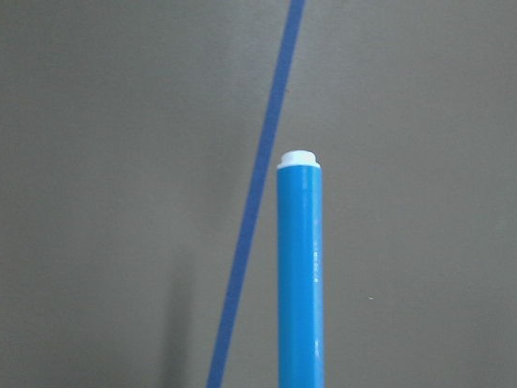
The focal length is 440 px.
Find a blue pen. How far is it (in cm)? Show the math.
Location: (298, 170)
Edges: (279, 301), (322, 301)
Size in the image = 322 − 279 = 43 px
True size ≈ 1.4 cm
Depth = focal length × true size / size in the image = 440 × 1.4 / 43 = 14.3 cm
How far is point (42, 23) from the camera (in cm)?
26.9
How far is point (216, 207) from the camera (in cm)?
29.5
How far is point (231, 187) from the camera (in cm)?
29.6
